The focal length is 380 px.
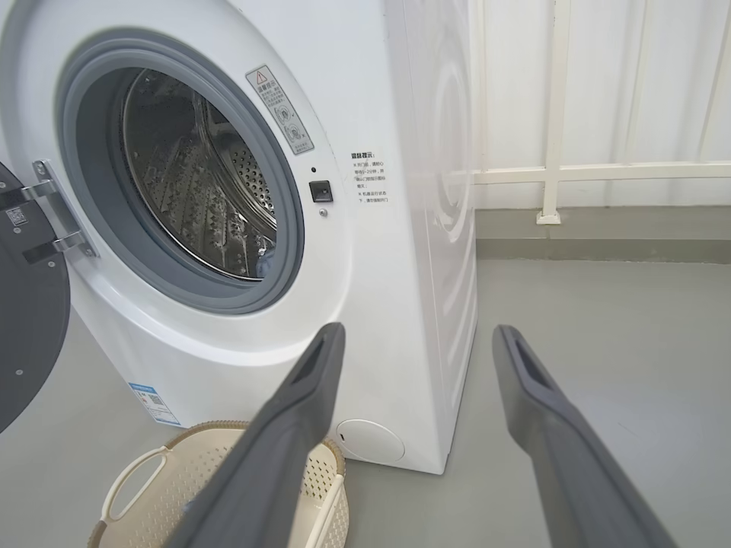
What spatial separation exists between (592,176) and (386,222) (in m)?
0.88

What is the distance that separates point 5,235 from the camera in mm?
477

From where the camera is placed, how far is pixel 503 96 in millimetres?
987

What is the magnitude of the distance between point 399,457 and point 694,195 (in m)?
1.14

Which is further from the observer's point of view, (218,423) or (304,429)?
(218,423)

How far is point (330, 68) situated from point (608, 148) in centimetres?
97.8

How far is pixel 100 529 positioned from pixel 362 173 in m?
0.50

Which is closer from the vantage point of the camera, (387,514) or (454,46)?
(454,46)

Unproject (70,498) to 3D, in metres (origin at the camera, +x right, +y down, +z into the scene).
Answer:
(-0.497, 0.380, 0.662)

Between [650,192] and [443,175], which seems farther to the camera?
[650,192]

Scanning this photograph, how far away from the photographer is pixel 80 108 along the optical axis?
0.43 meters

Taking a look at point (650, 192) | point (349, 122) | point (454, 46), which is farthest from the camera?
point (650, 192)

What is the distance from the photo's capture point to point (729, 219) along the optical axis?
91.0cm

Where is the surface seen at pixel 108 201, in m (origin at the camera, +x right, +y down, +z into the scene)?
(-0.336, -0.095, 0.522)

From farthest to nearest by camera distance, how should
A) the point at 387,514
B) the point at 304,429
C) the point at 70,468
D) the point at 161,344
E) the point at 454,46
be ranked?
the point at 70,468 > the point at 161,344 > the point at 387,514 > the point at 454,46 > the point at 304,429

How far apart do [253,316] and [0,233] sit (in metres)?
0.31

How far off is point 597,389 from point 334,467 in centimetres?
46.7

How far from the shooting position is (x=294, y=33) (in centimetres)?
29.4

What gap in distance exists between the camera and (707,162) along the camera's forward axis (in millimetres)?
869

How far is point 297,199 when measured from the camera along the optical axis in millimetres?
397

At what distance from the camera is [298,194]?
0.39 m

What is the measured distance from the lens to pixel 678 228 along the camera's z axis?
0.92m

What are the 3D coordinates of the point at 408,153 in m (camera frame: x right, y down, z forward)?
(0.037, -0.106, 0.329)
